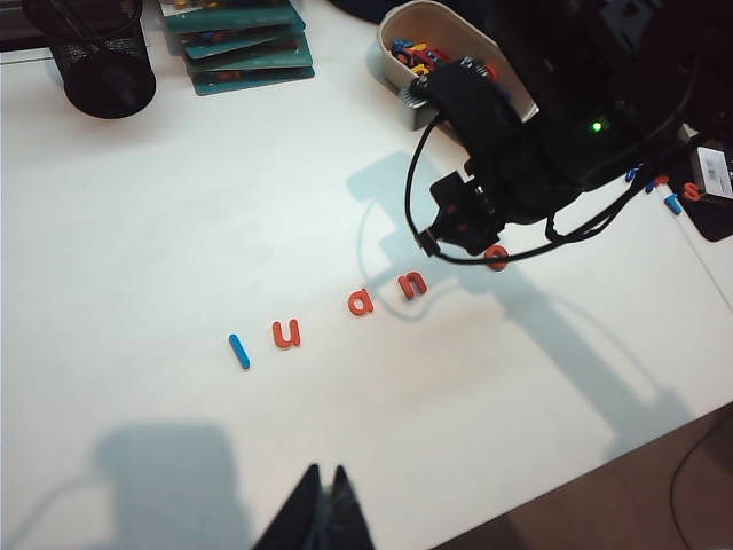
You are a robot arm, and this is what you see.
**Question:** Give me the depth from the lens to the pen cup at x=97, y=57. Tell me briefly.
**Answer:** The pen cup at x=97, y=57 sits 458 millimeters from the camera.

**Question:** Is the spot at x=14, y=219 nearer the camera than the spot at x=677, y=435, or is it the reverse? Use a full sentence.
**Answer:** Out of the spot at x=14, y=219 and the spot at x=677, y=435, closest to the camera is the spot at x=14, y=219.

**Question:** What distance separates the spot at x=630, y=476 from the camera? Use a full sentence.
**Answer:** From the lens, the spot at x=630, y=476 is about 1220 millimeters away.

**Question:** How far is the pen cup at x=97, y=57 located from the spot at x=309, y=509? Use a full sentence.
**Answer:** The estimated distance from the spot at x=309, y=509 to the pen cup at x=97, y=57 is 497 millimeters.

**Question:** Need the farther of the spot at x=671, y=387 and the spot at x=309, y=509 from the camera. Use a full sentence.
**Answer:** Of the spot at x=671, y=387 and the spot at x=309, y=509, the more remote from the camera is the spot at x=671, y=387.

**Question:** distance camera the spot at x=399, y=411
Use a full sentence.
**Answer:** From where the picture was taken, the spot at x=399, y=411 is about 451 millimeters away.

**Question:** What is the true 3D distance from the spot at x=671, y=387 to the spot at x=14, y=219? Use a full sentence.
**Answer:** The segment joining the spot at x=671, y=387 and the spot at x=14, y=219 has a length of 626 millimeters.

